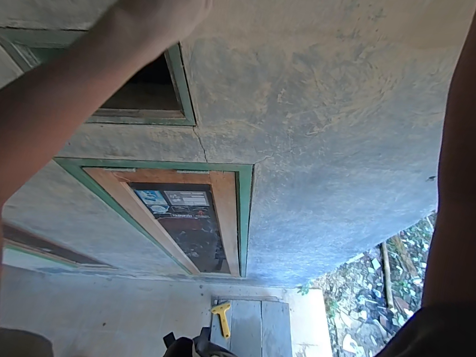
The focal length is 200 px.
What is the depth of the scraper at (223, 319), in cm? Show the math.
Edge pixels: (226, 301), (226, 338)
Actual span ≈ 18.7 cm
Apparent span = 338 - 301 = 37 px
Distance = focal length · actual span / apparent span = 200 · 18.7 / 37 = 101.1 cm
